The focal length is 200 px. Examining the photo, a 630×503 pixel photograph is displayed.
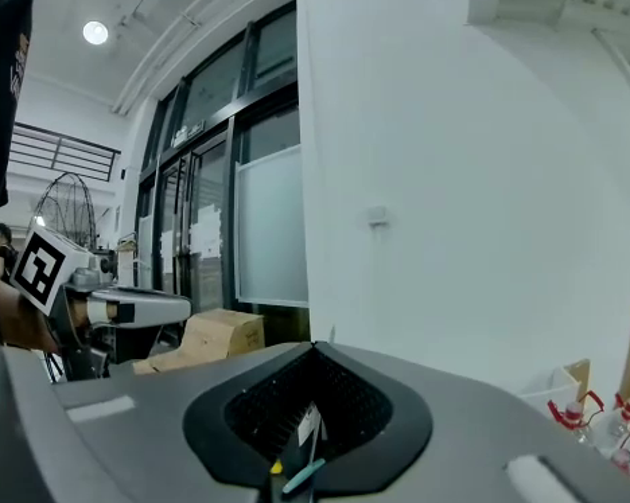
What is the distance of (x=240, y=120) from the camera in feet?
5.411

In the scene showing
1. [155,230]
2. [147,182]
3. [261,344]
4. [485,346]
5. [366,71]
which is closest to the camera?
[485,346]

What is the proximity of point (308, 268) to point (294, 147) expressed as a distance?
3.178 feet

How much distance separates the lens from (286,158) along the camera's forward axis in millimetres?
1443

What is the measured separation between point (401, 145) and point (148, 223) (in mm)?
3155

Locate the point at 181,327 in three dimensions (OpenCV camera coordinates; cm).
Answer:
(-149.1, 85.8, 197.4)

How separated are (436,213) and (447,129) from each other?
391mm

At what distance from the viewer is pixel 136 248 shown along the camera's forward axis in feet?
8.141

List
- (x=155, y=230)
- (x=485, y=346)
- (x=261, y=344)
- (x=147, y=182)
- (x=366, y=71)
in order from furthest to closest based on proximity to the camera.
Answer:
(x=147, y=182) → (x=155, y=230) → (x=261, y=344) → (x=366, y=71) → (x=485, y=346)

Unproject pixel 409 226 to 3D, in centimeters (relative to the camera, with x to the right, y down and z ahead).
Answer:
(39.8, -10.3, 80.2)

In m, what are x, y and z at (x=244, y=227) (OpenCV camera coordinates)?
(-0.582, -0.192, 1.619)

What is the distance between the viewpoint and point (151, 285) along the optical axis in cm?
222.7

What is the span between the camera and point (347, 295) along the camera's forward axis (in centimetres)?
91.4

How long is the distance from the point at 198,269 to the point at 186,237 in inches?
15.01

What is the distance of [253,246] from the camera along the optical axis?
1.565m

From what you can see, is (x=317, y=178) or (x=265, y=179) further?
(x=265, y=179)

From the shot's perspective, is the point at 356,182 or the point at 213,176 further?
the point at 213,176

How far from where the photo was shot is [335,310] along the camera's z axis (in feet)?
3.080

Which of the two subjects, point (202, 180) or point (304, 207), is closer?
point (304, 207)

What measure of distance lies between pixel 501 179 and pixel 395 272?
1.970 ft

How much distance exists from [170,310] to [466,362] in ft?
3.272

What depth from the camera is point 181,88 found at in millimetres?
2275

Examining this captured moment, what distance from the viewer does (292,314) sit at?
4.945 ft
